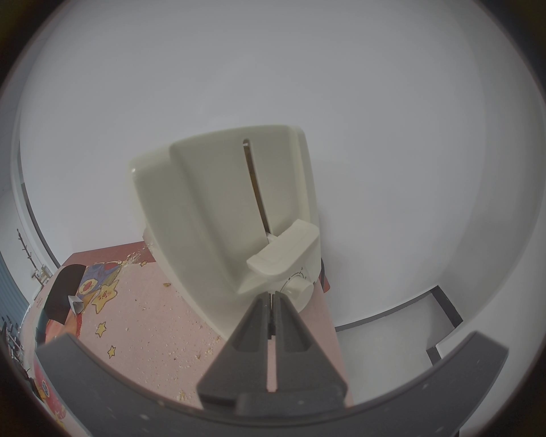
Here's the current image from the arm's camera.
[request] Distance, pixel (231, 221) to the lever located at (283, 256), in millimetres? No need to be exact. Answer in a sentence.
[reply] I'd say 35mm.
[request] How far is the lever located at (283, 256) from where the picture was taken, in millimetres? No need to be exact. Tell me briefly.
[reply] Approximately 82mm.
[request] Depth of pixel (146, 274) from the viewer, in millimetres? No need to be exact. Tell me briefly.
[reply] 219mm, roughly.
